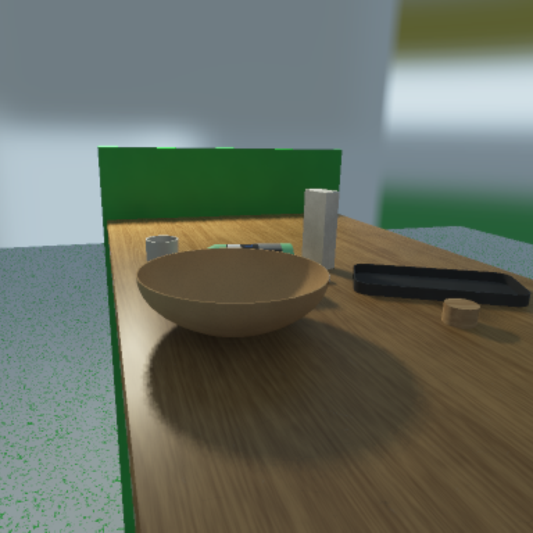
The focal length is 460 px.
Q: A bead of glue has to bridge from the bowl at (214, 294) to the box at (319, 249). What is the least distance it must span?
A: 0.145 m
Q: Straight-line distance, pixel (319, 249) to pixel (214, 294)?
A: 0.219 m
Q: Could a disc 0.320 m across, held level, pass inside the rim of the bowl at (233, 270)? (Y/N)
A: N
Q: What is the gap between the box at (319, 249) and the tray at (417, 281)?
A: 0.040 m
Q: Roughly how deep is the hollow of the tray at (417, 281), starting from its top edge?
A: 0.014 m
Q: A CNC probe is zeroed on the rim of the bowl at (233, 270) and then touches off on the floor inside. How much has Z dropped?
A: 0.054 m
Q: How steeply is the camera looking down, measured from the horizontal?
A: 16 deg
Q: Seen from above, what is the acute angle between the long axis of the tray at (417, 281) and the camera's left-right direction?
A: 9 deg
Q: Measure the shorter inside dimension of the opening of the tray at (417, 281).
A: 0.100 m
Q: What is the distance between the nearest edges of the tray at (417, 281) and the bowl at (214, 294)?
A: 0.102 m
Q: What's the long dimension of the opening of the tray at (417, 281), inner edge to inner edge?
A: 0.214 m
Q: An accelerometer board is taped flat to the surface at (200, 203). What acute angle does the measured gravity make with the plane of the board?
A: 0 deg
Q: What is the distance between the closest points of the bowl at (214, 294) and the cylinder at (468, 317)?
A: 0.140 m
